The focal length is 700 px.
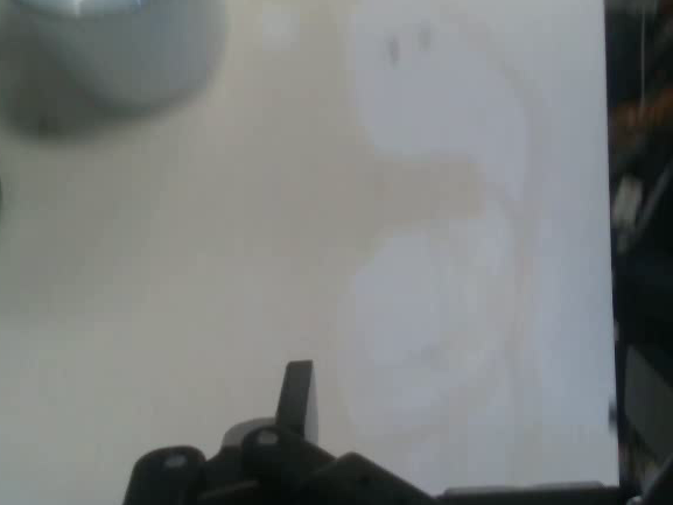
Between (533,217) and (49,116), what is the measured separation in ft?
0.927

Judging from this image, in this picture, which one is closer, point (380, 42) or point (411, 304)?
point (411, 304)

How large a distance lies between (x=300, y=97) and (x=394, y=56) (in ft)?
0.209

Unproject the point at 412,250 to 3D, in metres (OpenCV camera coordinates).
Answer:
(0.043, -0.001, 0.395)

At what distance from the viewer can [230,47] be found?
1.392 feet

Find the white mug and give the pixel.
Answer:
[114,34]

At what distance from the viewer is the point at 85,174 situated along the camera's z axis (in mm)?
398

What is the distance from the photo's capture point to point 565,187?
0.410m

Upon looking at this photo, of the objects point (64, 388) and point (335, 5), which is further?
point (335, 5)

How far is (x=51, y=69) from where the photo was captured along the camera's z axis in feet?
1.366

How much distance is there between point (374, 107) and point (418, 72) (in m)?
0.036

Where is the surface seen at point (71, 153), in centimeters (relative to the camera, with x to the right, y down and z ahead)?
(-14.9, -5.6, 40.2)

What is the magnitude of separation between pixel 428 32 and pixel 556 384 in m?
0.222

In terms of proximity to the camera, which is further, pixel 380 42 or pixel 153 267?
pixel 380 42

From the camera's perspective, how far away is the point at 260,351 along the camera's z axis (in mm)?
375

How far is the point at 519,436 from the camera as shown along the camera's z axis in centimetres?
36.8

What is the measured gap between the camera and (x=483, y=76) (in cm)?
42.8

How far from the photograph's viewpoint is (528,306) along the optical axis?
38.9cm
